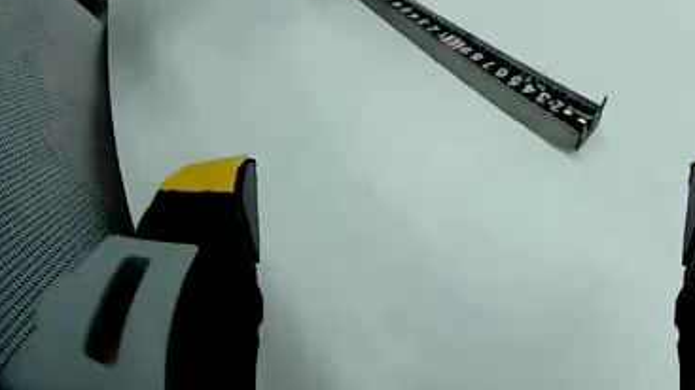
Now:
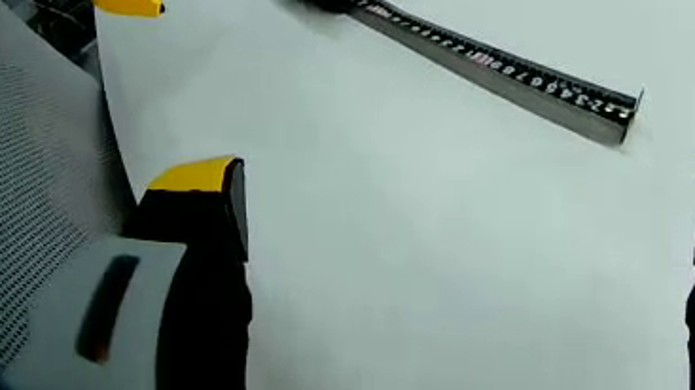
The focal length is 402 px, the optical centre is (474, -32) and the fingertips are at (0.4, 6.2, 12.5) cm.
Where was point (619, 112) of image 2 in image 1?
[579, 117]
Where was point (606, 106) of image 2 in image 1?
[566, 109]
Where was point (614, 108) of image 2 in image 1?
[573, 112]
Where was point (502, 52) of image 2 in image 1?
[475, 38]
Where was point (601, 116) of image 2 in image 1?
[559, 118]
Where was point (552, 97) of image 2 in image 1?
[513, 91]
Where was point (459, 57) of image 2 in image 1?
[433, 38]
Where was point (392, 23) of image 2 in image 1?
out of view
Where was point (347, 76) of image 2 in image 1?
[331, 48]
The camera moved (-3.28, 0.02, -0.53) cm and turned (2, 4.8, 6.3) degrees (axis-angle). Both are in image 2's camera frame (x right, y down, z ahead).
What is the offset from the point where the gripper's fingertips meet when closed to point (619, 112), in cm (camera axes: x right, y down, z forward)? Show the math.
Match in image 1: (579, 117)
Lens distortion: too large to triangulate
Depth by eye ≈ 20.6 cm
Right of the camera ≈ 8.2 cm
Down from the camera ≈ 8.1 cm
From the fingertips = (right, down, depth) - fingertips = (8.2, 8.1, 20.6) - (0.4, 6.2, 12.5) = (7.8, 1.9, 8.1) cm
Is that point where the fingertips would close? no
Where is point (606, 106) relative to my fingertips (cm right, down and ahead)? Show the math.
Match in image 1: (566, 109)
Lens distortion: too large to triangulate
Depth by eye ≈ 21.0 cm
Right of the camera ≈ 7.5 cm
Down from the camera ≈ 7.9 cm
From the fingertips = (right, down, depth) - fingertips = (7.5, 7.9, 21.0) - (0.4, 6.2, 12.5) = (7.1, 1.7, 8.5) cm
Is that point where the fingertips would close? no
